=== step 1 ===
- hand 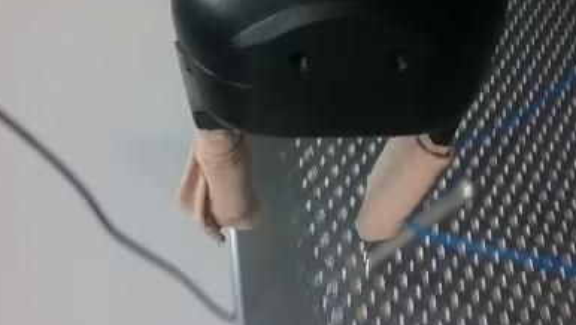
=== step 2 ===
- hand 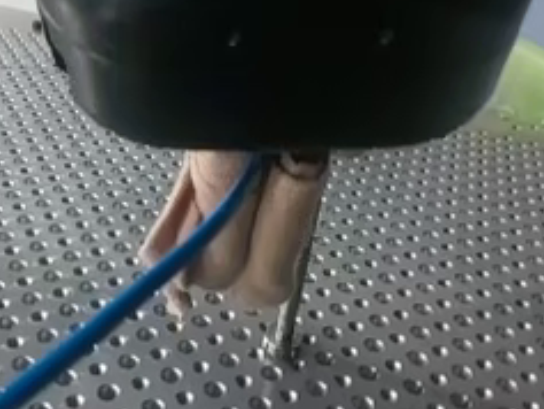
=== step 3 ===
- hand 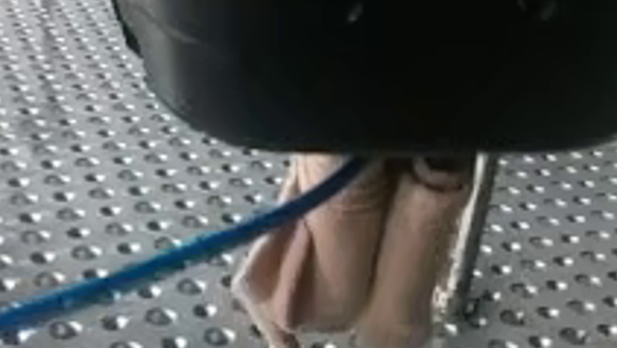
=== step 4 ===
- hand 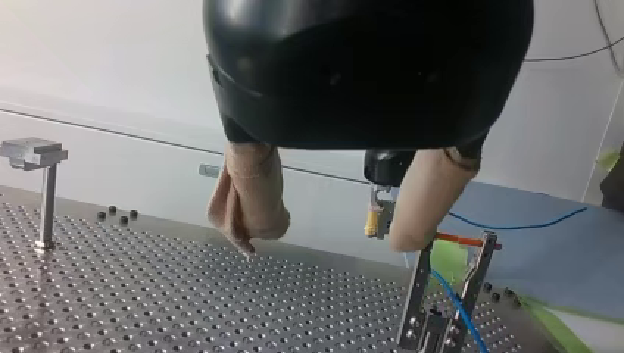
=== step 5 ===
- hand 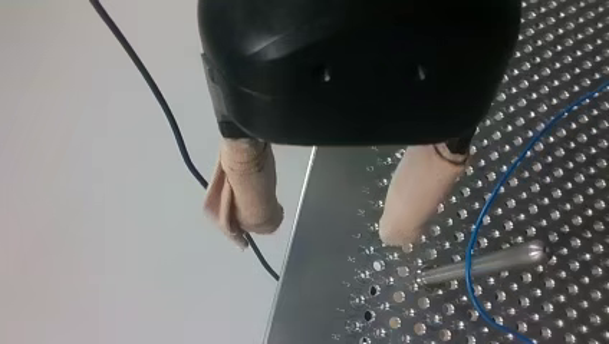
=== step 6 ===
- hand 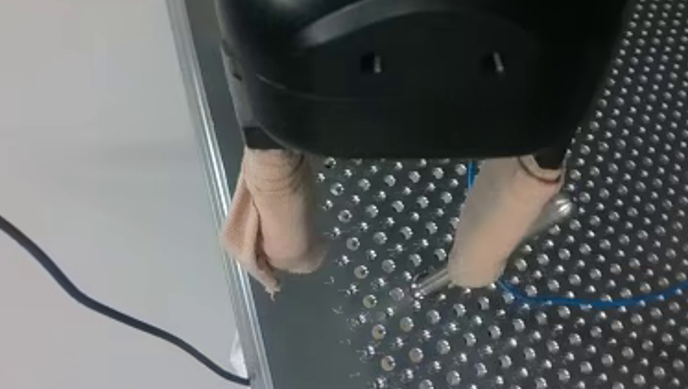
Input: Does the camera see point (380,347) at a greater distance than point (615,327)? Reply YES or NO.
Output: NO
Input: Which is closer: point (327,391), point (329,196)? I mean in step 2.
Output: point (327,391)
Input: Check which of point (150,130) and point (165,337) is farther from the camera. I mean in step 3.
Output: point (150,130)
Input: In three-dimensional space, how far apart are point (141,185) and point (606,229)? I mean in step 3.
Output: about 18.7 cm
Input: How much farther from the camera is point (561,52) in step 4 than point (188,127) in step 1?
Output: 76.4 cm
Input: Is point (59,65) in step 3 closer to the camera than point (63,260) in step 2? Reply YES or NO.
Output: NO
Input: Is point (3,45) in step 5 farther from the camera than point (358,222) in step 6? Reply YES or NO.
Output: YES
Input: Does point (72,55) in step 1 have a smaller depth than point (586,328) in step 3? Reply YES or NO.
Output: NO
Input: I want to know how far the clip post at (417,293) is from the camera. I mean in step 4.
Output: about 20.7 cm
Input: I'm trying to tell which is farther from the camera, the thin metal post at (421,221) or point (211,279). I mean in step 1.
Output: point (211,279)
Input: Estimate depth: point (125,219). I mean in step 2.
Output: about 40.3 cm
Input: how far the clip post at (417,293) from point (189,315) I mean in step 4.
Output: about 26.1 cm
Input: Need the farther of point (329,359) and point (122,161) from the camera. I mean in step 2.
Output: point (122,161)
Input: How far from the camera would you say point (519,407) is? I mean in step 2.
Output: about 31.3 cm
